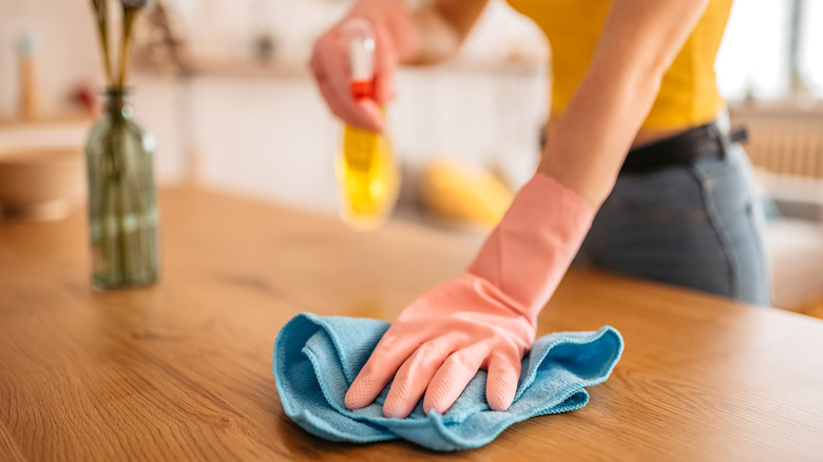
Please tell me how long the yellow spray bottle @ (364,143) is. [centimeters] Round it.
26 cm
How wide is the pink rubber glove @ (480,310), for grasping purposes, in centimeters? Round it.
9 cm
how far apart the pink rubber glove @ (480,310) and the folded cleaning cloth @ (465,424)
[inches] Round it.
6 in
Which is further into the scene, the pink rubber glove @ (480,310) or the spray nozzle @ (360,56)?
The spray nozzle
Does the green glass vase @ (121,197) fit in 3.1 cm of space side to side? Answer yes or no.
No
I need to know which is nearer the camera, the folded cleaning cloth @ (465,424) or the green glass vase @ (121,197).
The folded cleaning cloth
